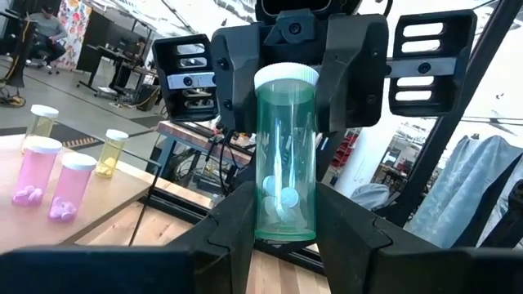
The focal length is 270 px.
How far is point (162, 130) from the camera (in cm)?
162.4
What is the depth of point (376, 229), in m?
0.066
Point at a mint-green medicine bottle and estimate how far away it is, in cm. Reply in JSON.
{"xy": [286, 155], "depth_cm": 10.5}
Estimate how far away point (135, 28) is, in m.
5.128
